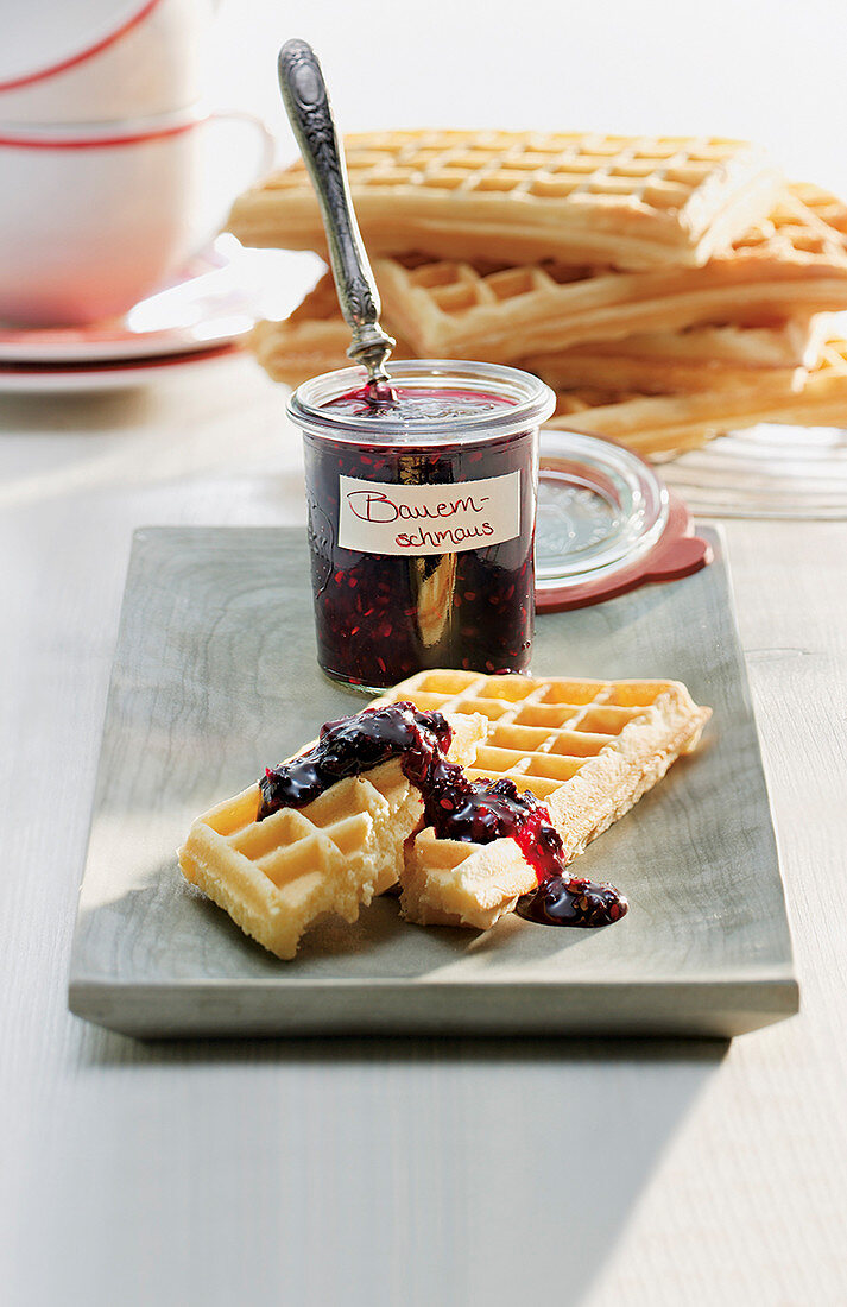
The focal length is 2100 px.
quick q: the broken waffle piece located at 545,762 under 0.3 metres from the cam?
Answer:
No
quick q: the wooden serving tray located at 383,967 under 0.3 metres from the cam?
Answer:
No
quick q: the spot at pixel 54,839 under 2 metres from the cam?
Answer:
Yes
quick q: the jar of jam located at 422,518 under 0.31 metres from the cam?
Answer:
No
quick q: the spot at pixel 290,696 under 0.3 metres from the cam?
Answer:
No
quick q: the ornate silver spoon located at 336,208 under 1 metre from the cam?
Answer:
Yes
